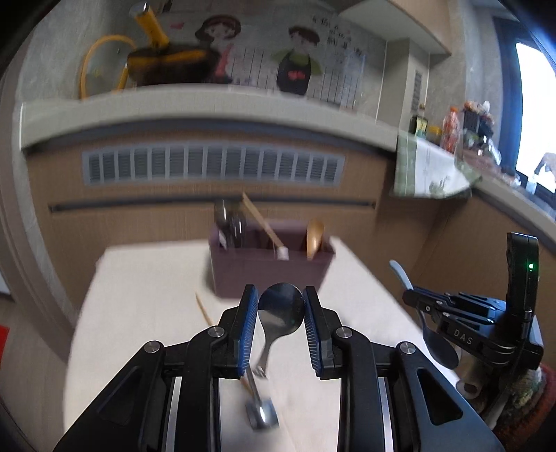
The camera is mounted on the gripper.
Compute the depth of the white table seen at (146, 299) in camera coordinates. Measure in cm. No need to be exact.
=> Around 30 centimetres.
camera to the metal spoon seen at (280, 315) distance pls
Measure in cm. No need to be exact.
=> Around 12 centimetres.
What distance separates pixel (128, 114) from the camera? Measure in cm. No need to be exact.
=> Around 26 centimetres.
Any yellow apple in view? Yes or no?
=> No.
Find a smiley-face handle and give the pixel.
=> I can't tell, because I don't see any smiley-face handle.
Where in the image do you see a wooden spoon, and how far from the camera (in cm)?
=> (315, 238), 36 centimetres
